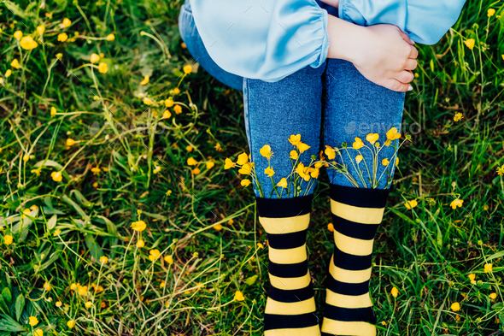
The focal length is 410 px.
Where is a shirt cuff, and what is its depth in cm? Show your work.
Position in the image: (325, 43)
Opposite edges: (318, 67), (326, 10)
Size in the image = sqrt((326 - 318)**2 + (67 - 10)**2) = 58 px
Real size ~ 9.1 cm
Depth = focal length * real size / size in the image = 410 * 9.1 / 58 = 64.3 cm
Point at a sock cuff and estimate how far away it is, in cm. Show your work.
Position in the image: (359, 196)
Opposite edges: (330, 192), (386, 199)
Size in the image = sqrt((386 - 330)**2 + (199 - 192)**2) = 56 px
Real size ~ 10.0 cm
Depth = focal length * real size / size in the image = 410 * 10.0 / 56 = 73.2 cm
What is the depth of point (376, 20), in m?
0.677
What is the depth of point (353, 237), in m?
0.741
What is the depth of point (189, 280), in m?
0.862
